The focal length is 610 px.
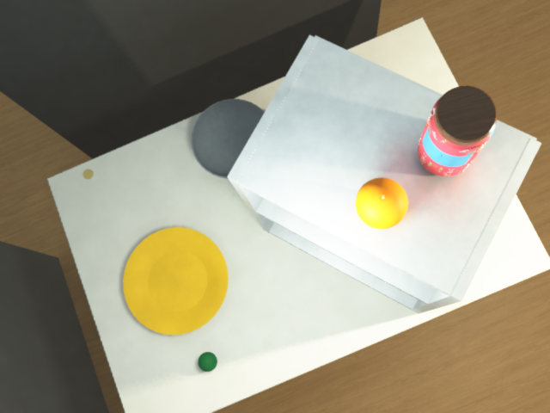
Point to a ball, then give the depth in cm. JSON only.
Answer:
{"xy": [207, 361], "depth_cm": 121.4}

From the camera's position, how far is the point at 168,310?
1279 millimetres

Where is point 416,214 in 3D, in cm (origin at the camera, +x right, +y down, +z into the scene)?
(19.3, 1.1, 83.4)

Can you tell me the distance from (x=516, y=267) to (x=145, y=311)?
0.76 metres

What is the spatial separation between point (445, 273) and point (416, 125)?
21.0cm

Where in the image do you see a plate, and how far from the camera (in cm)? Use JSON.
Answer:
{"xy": [175, 280], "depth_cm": 129.0}

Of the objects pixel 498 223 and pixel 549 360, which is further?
pixel 549 360

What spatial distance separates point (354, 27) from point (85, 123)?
0.79 m

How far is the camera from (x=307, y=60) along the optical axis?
897 mm

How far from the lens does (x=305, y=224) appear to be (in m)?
1.06

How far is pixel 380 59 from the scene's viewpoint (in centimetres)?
135.2

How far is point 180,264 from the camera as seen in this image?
1.30 m

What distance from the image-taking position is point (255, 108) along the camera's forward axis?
131.8cm

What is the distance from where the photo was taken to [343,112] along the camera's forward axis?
0.88 m

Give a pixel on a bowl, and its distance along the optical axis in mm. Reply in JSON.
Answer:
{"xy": [223, 134], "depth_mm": 1348}

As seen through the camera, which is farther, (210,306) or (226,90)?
(226,90)

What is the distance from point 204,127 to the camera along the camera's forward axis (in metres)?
1.34

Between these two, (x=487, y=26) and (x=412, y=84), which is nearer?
(x=412, y=84)

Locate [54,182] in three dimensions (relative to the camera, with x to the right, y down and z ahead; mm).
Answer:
(-493, -53, 1368)

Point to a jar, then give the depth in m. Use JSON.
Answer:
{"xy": [456, 130], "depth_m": 0.702}

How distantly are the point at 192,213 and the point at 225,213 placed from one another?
0.241 feet
